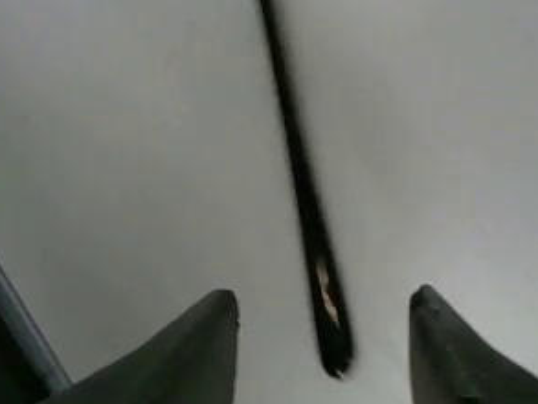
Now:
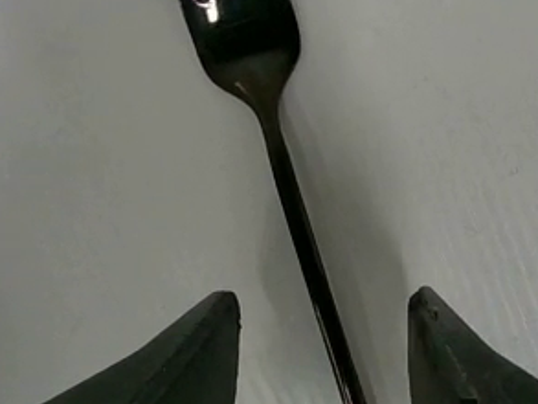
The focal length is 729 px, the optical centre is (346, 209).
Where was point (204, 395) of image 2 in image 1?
on the gripper
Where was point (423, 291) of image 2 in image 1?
on the gripper
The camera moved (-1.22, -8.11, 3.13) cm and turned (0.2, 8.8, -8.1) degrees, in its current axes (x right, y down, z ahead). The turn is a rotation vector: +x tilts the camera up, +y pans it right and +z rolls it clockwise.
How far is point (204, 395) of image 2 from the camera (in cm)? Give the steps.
In image 1: it moves with the camera, so can't triangulate
Depth by eye ≈ 10.9 cm
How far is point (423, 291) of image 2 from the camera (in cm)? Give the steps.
In image 1: it moves with the camera, so can't triangulate
Depth by eye ≈ 14.6 cm
